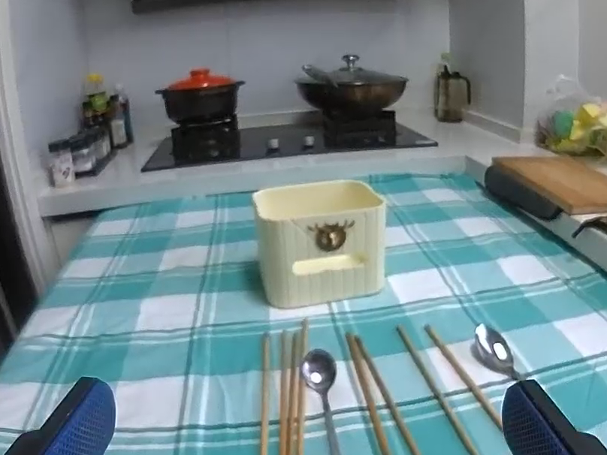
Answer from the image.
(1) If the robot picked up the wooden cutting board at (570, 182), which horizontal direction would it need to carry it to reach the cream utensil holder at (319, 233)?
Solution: Left.
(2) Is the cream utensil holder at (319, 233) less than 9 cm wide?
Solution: No.
